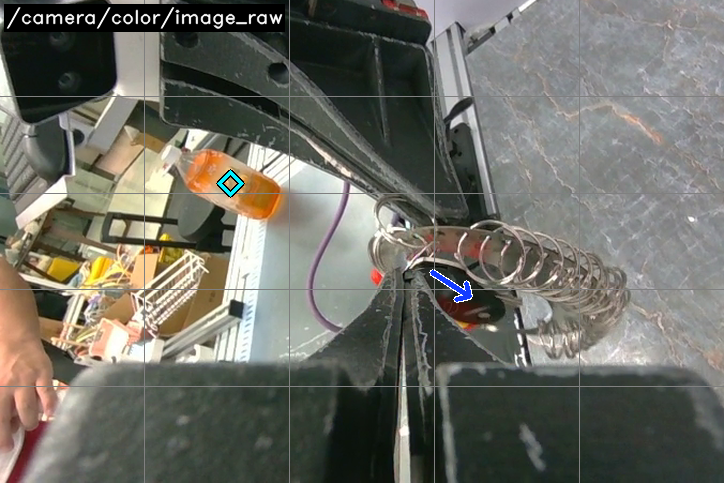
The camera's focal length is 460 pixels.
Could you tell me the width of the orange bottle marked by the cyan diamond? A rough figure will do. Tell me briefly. Roughly 9 cm.
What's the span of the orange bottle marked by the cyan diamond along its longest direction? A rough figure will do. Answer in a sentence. I make the orange bottle marked by the cyan diamond about 19 cm.
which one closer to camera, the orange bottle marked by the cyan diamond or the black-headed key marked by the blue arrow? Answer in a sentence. The nearer one is the black-headed key.
